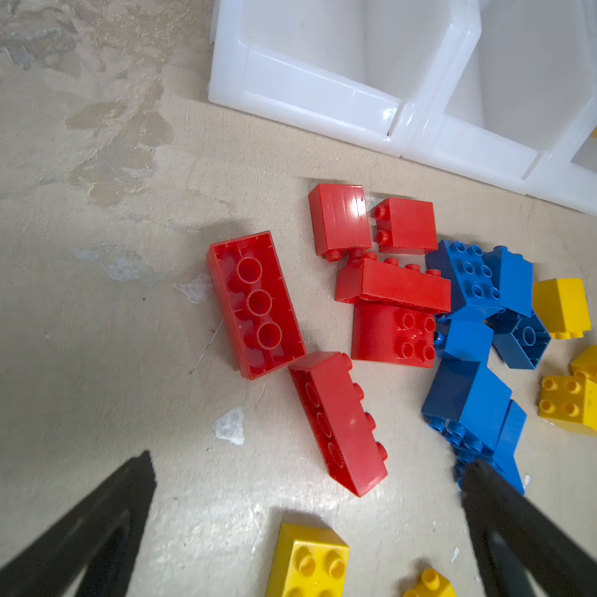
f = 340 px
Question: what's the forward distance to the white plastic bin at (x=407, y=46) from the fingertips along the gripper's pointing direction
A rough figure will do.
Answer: Approx. 178 millimeters.

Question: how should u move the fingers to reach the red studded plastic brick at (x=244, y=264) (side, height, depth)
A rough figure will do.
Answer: 32 millimeters to the left, 21 millimeters up and 98 millimeters forward in the gripper frame.

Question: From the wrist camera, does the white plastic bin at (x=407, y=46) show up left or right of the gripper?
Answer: Hmm, right.

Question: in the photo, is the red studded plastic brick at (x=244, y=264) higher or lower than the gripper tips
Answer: The red studded plastic brick at (x=244, y=264) is higher in the photo.

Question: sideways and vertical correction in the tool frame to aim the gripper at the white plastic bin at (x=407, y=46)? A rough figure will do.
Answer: The sideways and vertical offset from the gripper's axis to the white plastic bin at (x=407, y=46) is 61 millimeters to the right and 119 millimeters up.

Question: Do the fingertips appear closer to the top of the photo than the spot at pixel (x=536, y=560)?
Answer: Yes.

